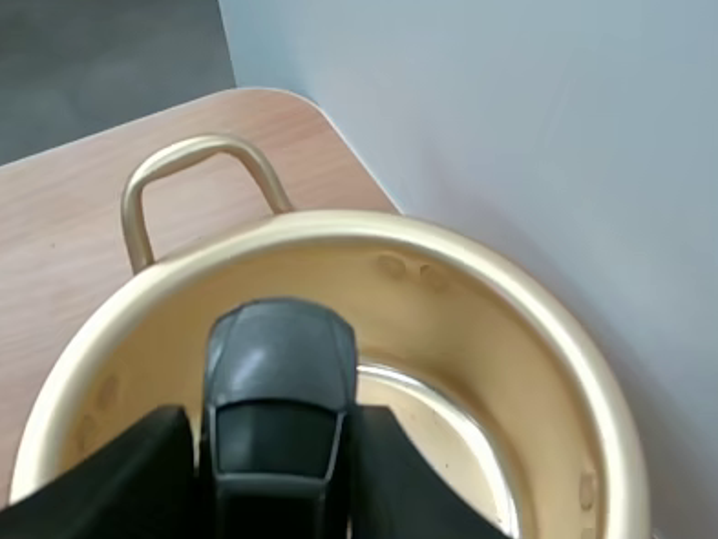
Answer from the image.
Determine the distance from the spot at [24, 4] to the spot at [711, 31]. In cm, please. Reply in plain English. 162.0 cm or so.
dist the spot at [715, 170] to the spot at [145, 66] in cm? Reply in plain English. ~129.2 cm
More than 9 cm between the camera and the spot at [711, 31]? Yes.
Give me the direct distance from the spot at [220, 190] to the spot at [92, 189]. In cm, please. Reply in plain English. It's about 6.5 cm.
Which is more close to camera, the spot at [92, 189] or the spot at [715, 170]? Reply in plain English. Closer: the spot at [715, 170]
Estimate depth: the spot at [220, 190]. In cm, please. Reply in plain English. Its depth is about 34.7 cm.
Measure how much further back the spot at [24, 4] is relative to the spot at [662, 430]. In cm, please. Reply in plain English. About 123.1 cm further away.
